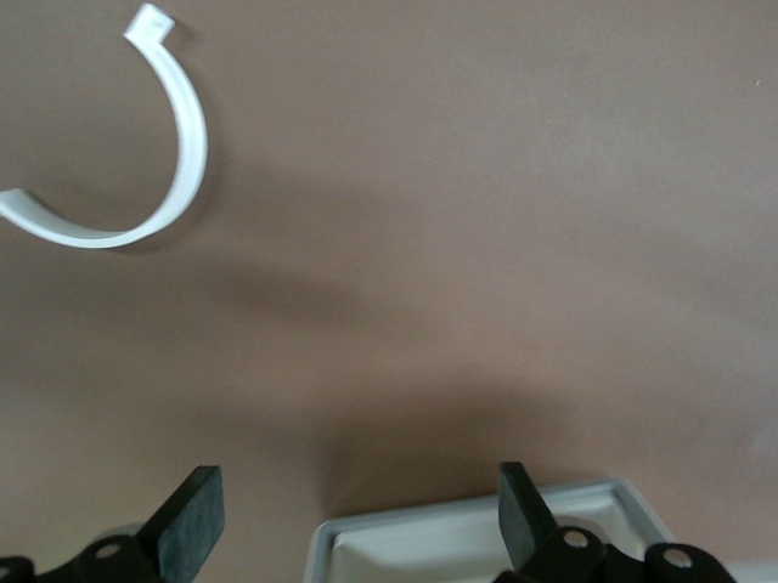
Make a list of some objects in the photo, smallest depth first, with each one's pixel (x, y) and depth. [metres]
1. white curved plastic strip: [147, 30], 0.300 m
2. white tray: [461, 541], 0.415 m

